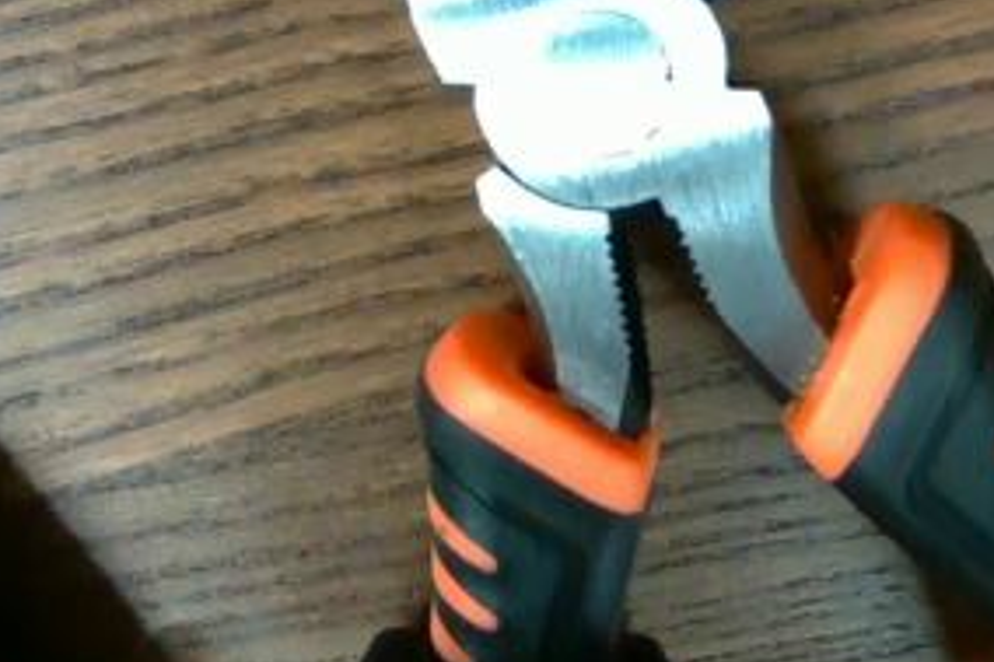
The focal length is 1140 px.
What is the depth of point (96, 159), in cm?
8.7
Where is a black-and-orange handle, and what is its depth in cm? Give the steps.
Pixel: (537, 478)
Edge pixels: (432, 607), (621, 607)
Size in pixels = 621 - 432 = 189 px
Physical size ≈ 1.3 cm
Distance from the camera = focal length * physical size / size in pixels = 1140 * 1.3 / 189 = 7.8 cm
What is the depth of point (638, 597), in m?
0.096
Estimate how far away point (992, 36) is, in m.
0.087
